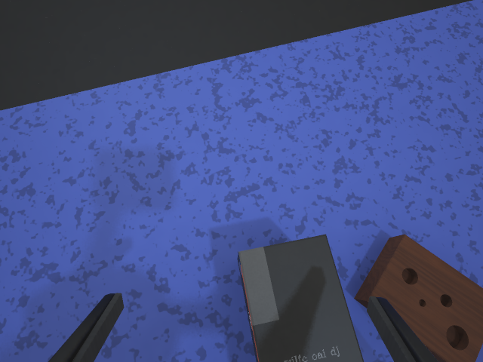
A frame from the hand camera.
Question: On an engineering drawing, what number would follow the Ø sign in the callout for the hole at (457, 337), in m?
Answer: 0.013 metres

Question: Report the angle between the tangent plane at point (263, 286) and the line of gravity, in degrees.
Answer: 90 deg

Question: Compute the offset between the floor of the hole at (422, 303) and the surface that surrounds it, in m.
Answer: 0.003 metres

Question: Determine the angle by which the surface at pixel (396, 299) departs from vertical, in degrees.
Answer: 90 deg

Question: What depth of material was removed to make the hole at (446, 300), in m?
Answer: 0.006 metres

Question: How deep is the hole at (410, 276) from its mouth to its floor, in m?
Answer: 0.006 metres

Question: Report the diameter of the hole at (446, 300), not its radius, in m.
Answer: 0.007 metres

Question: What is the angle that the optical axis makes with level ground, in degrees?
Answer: 71 deg

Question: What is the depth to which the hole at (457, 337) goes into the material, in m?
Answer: 0.007 metres

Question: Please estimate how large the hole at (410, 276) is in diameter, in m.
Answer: 0.010 metres

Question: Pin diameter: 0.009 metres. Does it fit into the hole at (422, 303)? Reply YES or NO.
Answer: NO

